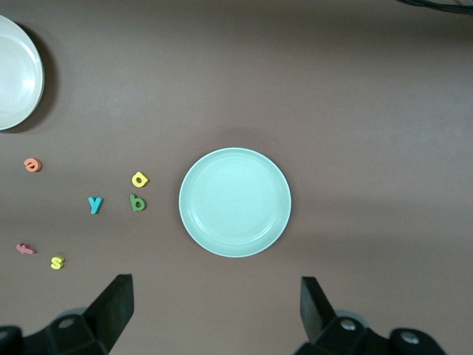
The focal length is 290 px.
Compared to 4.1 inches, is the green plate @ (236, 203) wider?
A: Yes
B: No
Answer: A: Yes
